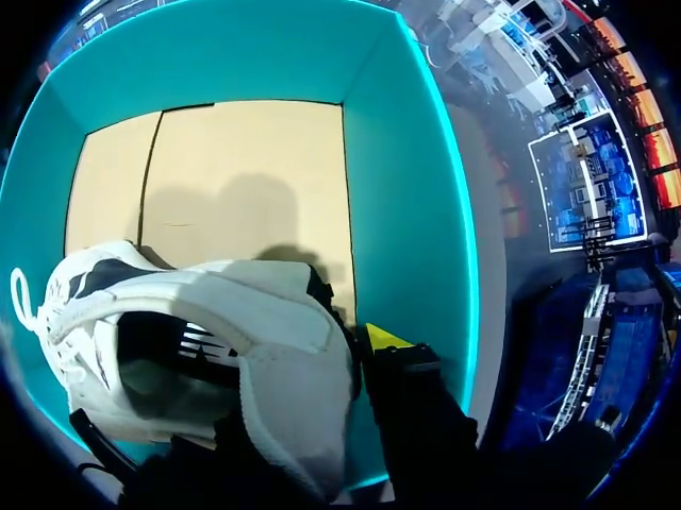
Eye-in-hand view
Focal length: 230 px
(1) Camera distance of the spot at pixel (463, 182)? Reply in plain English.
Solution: About 0.091 m.
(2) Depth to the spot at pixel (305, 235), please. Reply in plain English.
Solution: I'd estimate 0.201 m.
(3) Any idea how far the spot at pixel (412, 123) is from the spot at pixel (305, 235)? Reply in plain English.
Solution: My estimate is 0.130 m.
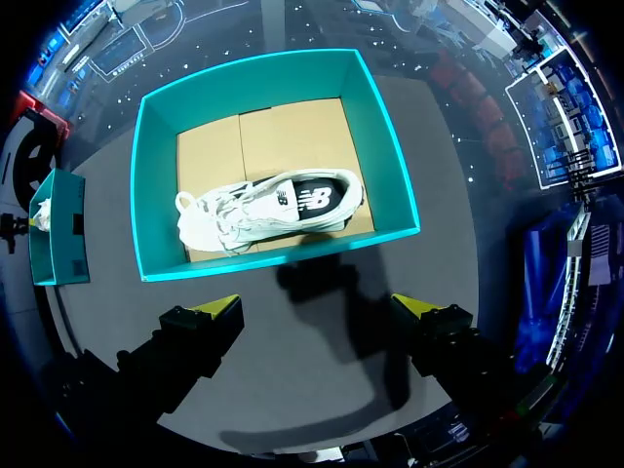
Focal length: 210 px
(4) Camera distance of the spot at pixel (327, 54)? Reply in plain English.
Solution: About 0.245 m.
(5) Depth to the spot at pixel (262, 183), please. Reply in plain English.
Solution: I'd estimate 0.254 m.
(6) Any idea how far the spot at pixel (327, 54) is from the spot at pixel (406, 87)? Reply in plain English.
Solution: My estimate is 0.284 m.
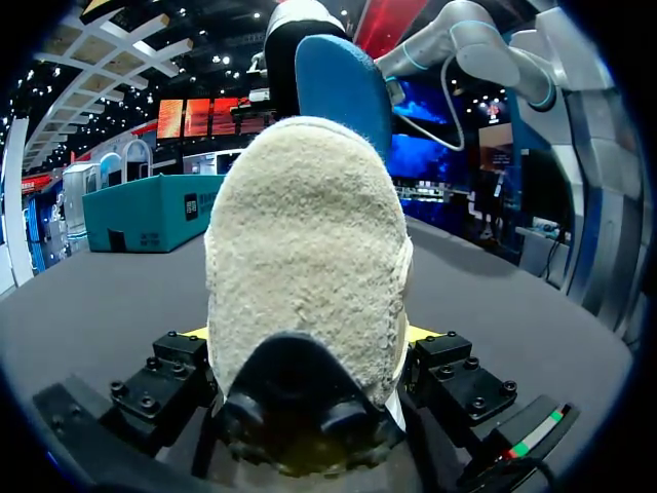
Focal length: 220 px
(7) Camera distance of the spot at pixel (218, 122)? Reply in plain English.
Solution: About 4.302 m.
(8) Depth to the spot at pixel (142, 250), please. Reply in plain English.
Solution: I'd estimate 0.313 m.
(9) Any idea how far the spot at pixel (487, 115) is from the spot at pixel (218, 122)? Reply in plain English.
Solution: My estimate is 6.111 m.
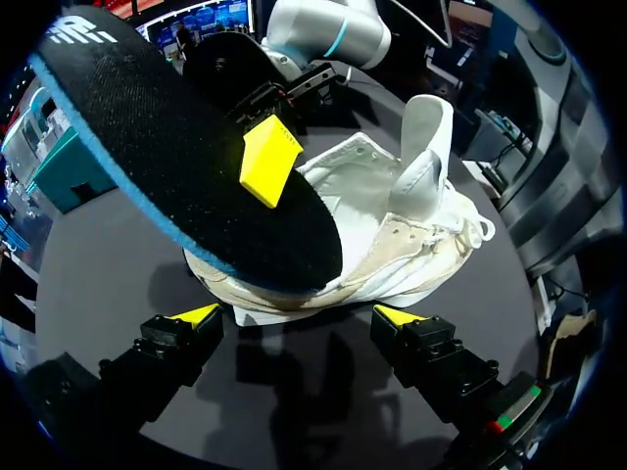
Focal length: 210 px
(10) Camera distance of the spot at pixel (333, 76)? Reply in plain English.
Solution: About 0.119 m.
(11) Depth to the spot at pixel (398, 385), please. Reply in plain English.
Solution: I'd estimate 0.142 m.
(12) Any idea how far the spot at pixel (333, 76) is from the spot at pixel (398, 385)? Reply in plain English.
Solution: My estimate is 0.266 m.
